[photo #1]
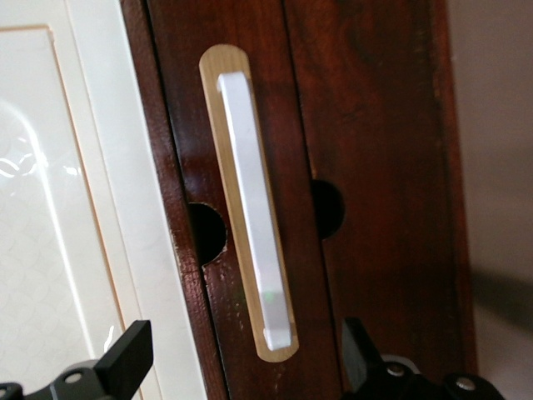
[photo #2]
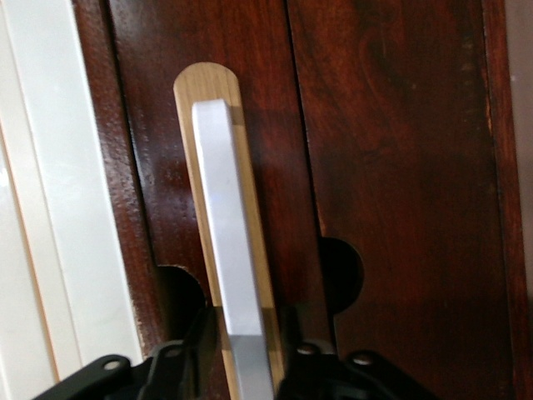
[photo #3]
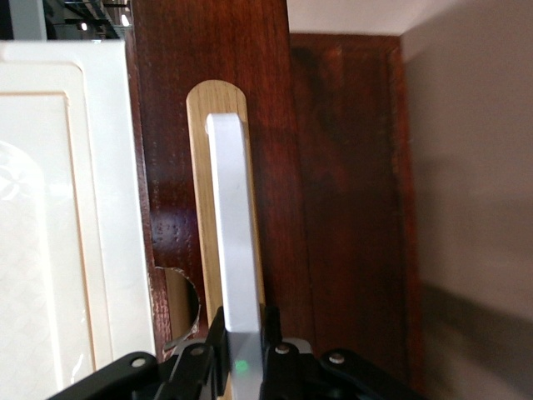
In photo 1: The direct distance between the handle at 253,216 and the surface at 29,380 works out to 17.4 centimetres.
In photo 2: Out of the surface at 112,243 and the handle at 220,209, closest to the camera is the handle at 220,209.
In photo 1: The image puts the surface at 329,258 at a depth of 21.8 centimetres.
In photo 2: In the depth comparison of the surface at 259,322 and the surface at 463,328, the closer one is the surface at 259,322.
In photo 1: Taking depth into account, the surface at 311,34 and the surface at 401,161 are 10.0 centimetres apart.
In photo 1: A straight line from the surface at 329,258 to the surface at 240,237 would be 6.3 centimetres long.
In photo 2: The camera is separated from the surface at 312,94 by 14.9 centimetres.
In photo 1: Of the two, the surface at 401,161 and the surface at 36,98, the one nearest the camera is the surface at 36,98.
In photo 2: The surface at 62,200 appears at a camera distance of 14.5 centimetres.
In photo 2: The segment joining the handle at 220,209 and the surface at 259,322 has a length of 4.9 centimetres.
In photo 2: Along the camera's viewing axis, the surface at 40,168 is 14.3 centimetres out.
